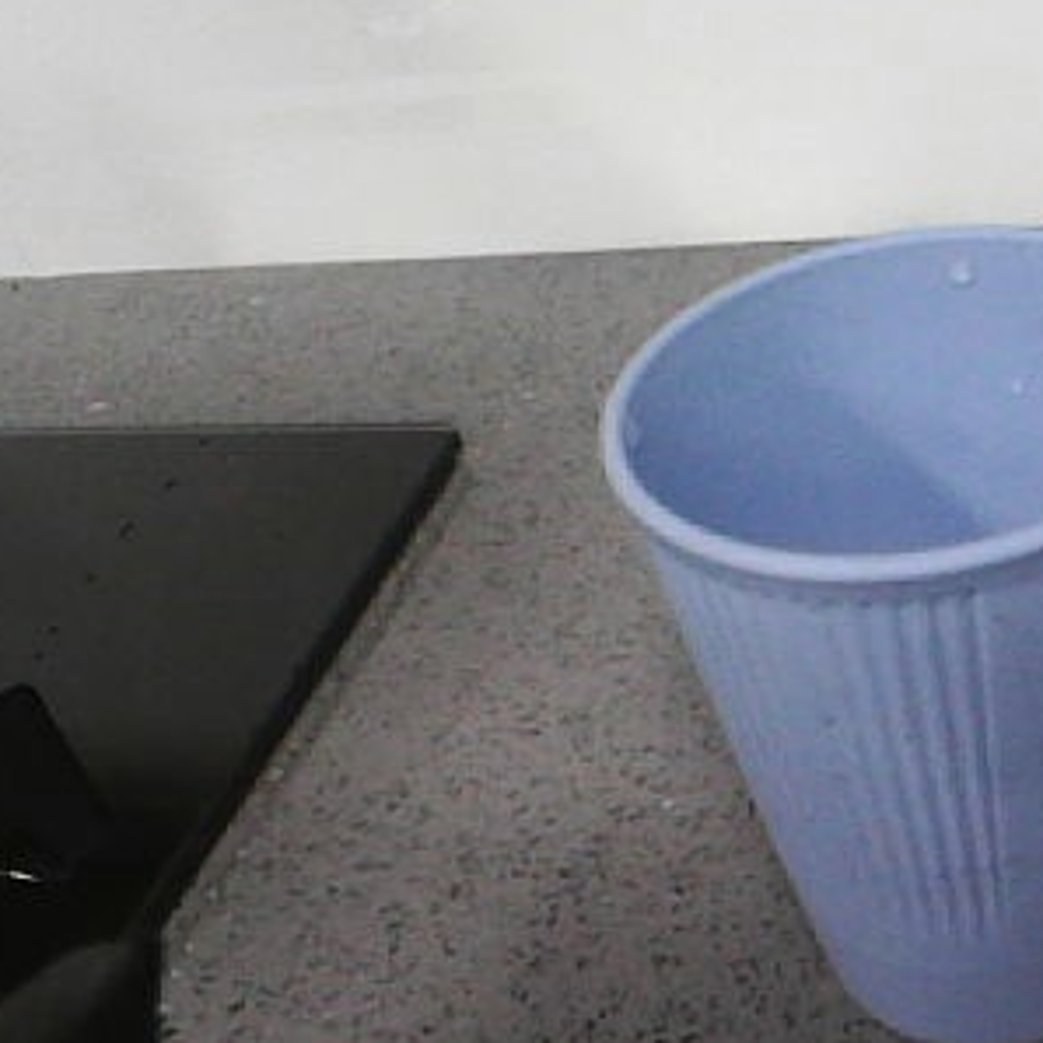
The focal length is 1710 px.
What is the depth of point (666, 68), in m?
0.468
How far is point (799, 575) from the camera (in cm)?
19.3
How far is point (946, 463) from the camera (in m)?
0.267
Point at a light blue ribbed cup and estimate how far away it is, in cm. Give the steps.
Position in the image: (911, 467)
Edges: (844, 985), (938, 232)
Size in the image = √((938 - 844)² + (985 - 232)²) = 759 px
True size ≈ 11.6 cm
Distance = focal length × true size / size in the image = 1710 × 11.6 / 759 = 26.1 cm
